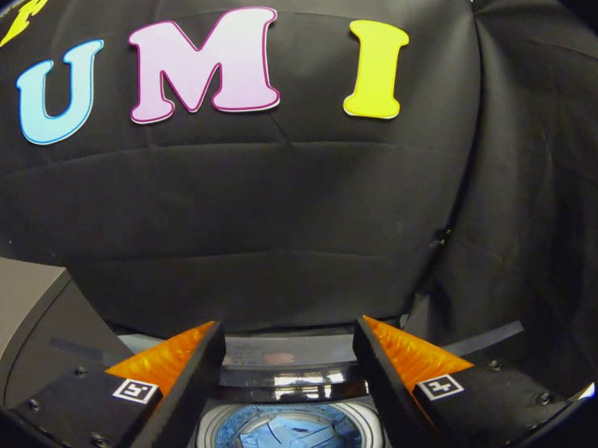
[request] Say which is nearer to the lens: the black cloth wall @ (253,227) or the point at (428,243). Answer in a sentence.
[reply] In the comparison between the black cloth wall @ (253,227) and the point at (428,243), the closer to the camera is the black cloth wall @ (253,227).
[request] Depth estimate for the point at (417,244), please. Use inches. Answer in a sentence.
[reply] The camera sees the point at (417,244) at a depth of 31.6 inches.
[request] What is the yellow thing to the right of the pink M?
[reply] It is a yellow cutout of the letter I.
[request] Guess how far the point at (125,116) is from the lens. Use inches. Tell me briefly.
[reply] The point at (125,116) is at a depth of 18.6 inches.
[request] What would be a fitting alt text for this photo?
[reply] A gripper with orange fingers in front of a black cloth backdrop decorated with colourful letters.
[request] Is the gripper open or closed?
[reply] It is open.
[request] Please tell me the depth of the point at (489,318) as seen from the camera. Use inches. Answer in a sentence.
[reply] From the look of it, the point at (489,318) is 24.3 inches from the camera.
